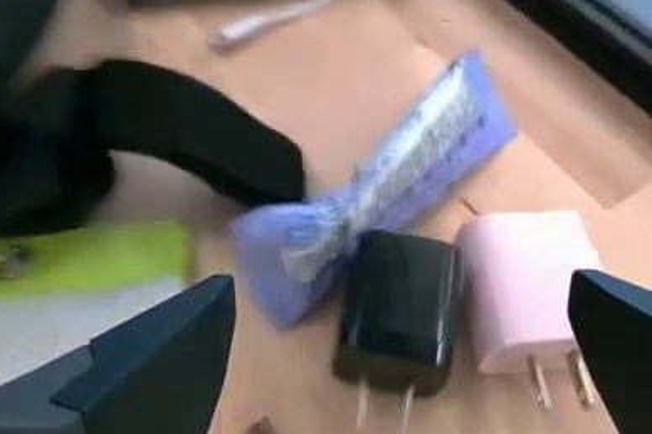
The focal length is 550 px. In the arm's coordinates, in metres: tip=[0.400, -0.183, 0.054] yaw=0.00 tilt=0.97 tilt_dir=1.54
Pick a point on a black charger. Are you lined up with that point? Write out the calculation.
Black charger: pixel (397, 305)
Spot straight below the gripper: (387, 377)
Gap right in the image ≈ 0.002 m
Gap up in the image ≈ 0.017 m
Image right, in the arm's axes = (cos(yaw), sin(yaw)) = (cos(0.00), sin(0.00)) = (1.000, 0.000)
Image up, in the arm's axes = (-sin(yaw), cos(yaw)) = (0.000, 1.000)
Move = gap right × image right + gap up × image up = 0.002 × (1.000, 0.000) + 0.017 × (0.000, 1.000) = (0.002, 0.017) m
Target = tip + move = (0.400, -0.183) + (0.002, 0.017) = (0.402, -0.166) m
Distance to move = √(0.002² + 0.017²) = 0.017 m
Lined up (within 0.02 m)? 0.017 < 0.02, so yes
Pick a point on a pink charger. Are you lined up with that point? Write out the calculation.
Pink charger: pixel (525, 288)
Spot straight below the gripper: (387, 377)
Gap right in the image ≈ 0.040 m
Gap up in the image ≈ 0.023 m
Image right, in the arm's axes = (cos(yaw), sin(yaw)) = (cos(0.00), sin(0.00)) = (1.000, 0.000)
Image up, in the arm's axes = (-sin(yaw), cos(yaw)) = (0.000, 1.000)
Move = gap right × image right + gap up × image up = 0.040 × (1.000, 0.000) + 0.023 × (0.000, 1.000) = (0.040, 0.023) m
Target = tip + move = (0.400, -0.183) + (0.040, 0.023) = (0.440, -0.160) m
Distance to move = √(0.040² + 0.023²) = 0.046 m
Lined up (within 0.02 m)? 0.046 ≥ 0.02, so no
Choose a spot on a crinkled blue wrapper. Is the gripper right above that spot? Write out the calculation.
Crinkled blue wrapper: pixel (382, 189)
Spot straight below the gripper: (387, 377)
Gap right in the image ≈ -0.001 m
Gap up in the image ≈ 0.057 m
Image right, in the arm's axes = (cos(yaw), sin(yaw)) = (cos(0.00), sin(0.00)) = (1.000, 0.000)
Image up, in the arm's axes = (-sin(yaw), cos(yaw)) = (0.000, 1.000)
Move = gap right × image right + gap up × image up = -0.001 × (1.000, 0.000) + 0.057 × (0.000, 1.000) = (-0.001, 0.057) m
Target = tip + move = (0.400, -0.183) + (-0.001, 0.057) = (0.399, -0.126) m
Distance to move = √((-0.001)² + 0.057²) = 0.057 m
Lined up (within 0.02 m)? 0.057 ≥ 0.02, so no
